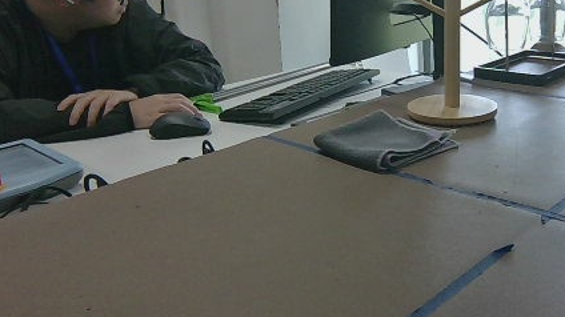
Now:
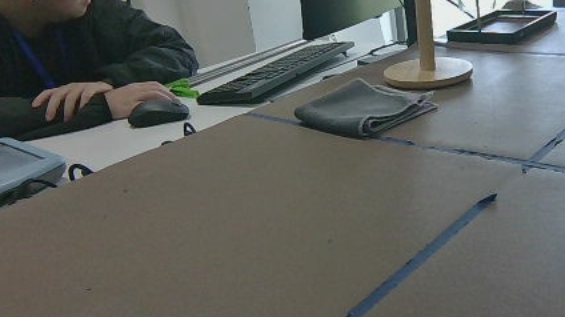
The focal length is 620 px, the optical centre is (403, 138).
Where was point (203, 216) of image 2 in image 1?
[211, 241]
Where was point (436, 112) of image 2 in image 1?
[457, 151]
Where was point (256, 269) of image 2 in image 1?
[260, 304]
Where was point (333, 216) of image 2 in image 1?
[344, 253]
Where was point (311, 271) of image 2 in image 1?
[315, 310]
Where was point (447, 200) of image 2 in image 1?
[461, 246]
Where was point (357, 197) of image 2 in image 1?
[370, 235]
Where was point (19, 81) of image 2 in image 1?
[47, 84]
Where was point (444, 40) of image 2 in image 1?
[470, 77]
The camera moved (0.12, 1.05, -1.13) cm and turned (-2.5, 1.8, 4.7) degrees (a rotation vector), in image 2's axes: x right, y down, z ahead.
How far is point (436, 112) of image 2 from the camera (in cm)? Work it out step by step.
Same point in image 1: (457, 151)
Lens distortion: small
Corrected for the turn = (457, 151) rotated by (2.5, -1.8, -4.7) degrees = (437, 120)
Shift in y = 120 - 112 = 8 px, too small to triangulate
Depth by eye ~ 73.1 cm
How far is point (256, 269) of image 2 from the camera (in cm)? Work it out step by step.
Same point in image 1: (260, 304)
Lens distortion: small
Corrected for the turn = (260, 304) rotated by (2.5, -1.8, -4.7) degrees = (254, 288)
Shift in y = 288 - 269 = 19 px
Pixels from centre = 288 - 138 = 150 px
Depth = (focal length * move down - pixels from centre * move ahead) / shift = (620 * 1.05 - 150 * (-1.13)) / 19 = (651 - (-169.5)) / 19 = 820.5 / 19 = 43.2 cm
